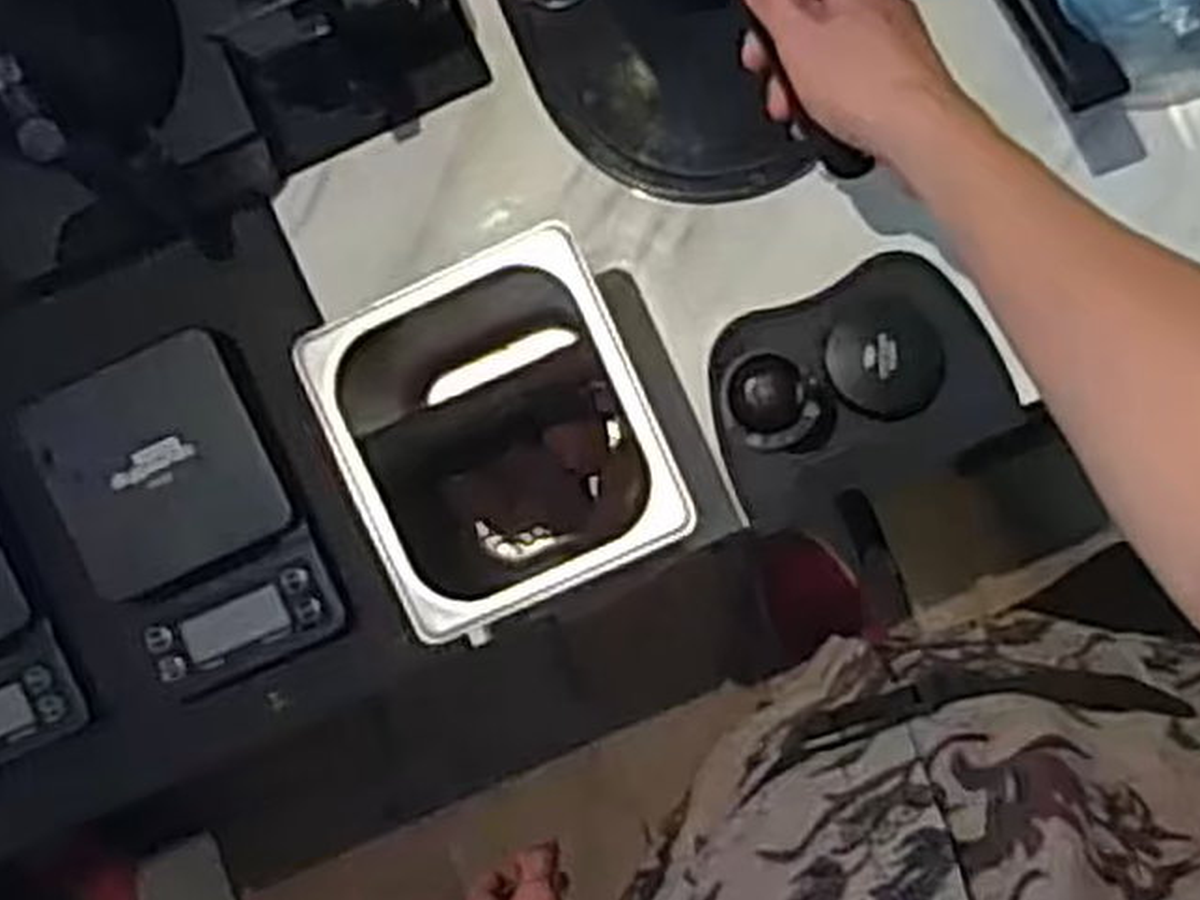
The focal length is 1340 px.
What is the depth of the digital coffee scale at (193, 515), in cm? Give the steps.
Edges: (107, 367), (257, 672)
True size ≈ 20.0 cm
Size in pixels = sqrt((257 - 107)^2 + (672 - 367)^2) = 340 px
Depth = focal length * true size / size in pixels = 1340 * 20.0 / 340 = 78.8 cm
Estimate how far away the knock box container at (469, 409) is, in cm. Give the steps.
Edges: (421, 279), (568, 592)
True size ≈ 19.4 cm
Size in pixels = sqrt((568 - 421)^2 + (592 - 279)^2) = 346 px
Depth = focal length * true size / size in pixels = 1340 * 19.4 / 346 = 75.1 cm
